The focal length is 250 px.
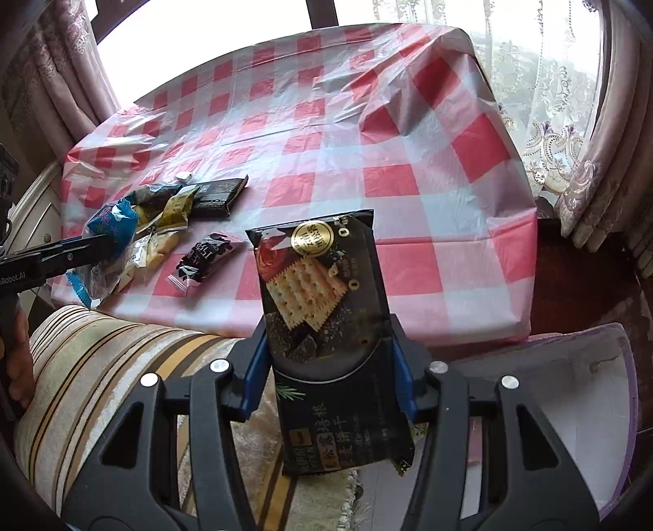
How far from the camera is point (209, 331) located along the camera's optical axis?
182 mm

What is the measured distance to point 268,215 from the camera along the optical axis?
258mm

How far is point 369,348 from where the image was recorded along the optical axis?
9.5 cm

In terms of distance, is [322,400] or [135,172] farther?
[135,172]

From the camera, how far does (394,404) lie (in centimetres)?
8.7

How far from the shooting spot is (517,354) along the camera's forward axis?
0.164 metres

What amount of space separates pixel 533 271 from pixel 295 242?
0.187 m

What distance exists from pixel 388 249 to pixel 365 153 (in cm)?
15.2

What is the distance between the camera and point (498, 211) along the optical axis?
0.193 m

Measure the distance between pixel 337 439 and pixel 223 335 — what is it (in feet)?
0.431

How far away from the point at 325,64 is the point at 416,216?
1.368 feet

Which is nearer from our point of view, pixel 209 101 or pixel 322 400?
pixel 322 400

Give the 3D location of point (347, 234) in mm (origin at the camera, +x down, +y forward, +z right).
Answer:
(-9, 111, 7)

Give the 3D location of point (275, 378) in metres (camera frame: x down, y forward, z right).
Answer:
(0.051, 0.093, -0.023)

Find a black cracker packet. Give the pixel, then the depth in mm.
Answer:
(323, 311), 100 mm

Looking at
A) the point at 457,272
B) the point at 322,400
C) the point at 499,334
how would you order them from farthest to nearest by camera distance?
1. the point at 457,272
2. the point at 499,334
3. the point at 322,400

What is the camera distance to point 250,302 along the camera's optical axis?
7.73 inches

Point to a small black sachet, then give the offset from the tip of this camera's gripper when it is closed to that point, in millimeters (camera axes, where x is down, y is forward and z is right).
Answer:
(204,261), offset (-30, 80, -116)

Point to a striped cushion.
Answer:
[102, 359]

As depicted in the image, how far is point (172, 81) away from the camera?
1.582 feet
